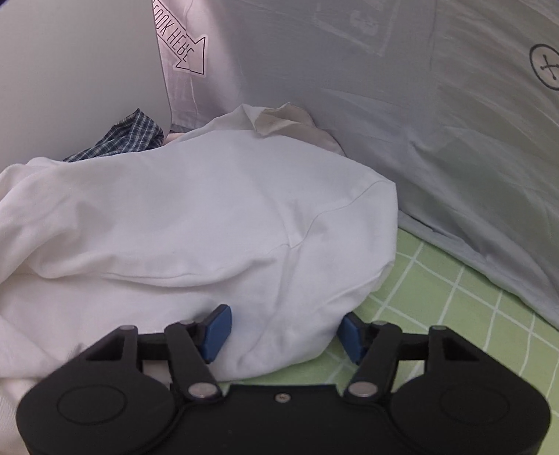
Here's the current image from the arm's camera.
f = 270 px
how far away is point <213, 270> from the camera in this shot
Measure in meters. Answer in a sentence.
The depth of point <213, 270> is 0.136 m.

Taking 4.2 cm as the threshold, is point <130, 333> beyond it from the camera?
Yes.

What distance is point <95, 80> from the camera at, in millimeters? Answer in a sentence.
In camera coordinates, point <95, 80> has a depth of 261 mm.

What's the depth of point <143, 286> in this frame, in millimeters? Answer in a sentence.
The camera is separated from point <143, 286> by 132 mm.

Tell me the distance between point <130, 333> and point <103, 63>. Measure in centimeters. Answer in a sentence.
The real-world distance between point <130, 333> and point <103, 63> is approximately 35.9 cm.

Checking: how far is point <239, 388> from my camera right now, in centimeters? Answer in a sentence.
The depth of point <239, 388> is 5.5 cm.

